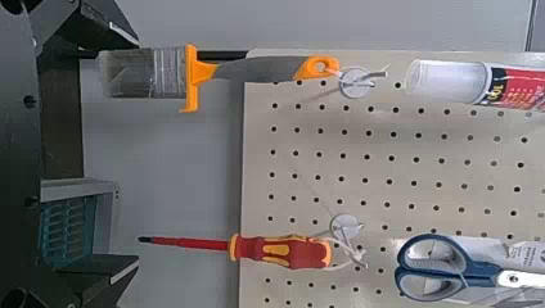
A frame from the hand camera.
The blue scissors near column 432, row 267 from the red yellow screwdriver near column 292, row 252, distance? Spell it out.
five inches
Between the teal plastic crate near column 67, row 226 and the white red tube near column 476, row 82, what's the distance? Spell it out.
fifteen inches
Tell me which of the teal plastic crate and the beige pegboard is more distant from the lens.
the beige pegboard
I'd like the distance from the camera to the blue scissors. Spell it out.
ten inches
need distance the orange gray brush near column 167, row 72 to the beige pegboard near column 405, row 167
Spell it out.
eleven inches
